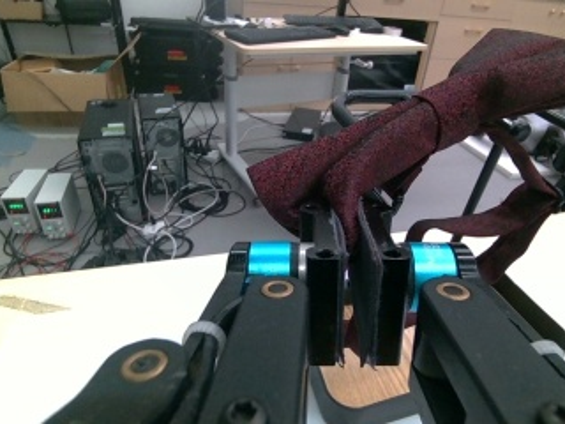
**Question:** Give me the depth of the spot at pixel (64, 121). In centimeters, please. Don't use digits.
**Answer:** Two hundred twenty-four centimetres

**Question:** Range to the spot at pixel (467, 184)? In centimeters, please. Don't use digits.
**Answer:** Two hundred four centimetres

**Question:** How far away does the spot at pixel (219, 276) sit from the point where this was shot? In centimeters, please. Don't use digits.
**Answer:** Thirty-eight centimetres

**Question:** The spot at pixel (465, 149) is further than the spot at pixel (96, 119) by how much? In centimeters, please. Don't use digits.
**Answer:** One hundred two centimetres

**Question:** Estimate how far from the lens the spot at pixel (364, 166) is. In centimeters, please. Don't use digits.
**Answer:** Ten centimetres

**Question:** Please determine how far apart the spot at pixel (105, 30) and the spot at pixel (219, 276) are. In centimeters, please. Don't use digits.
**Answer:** Two hundred eighty centimetres

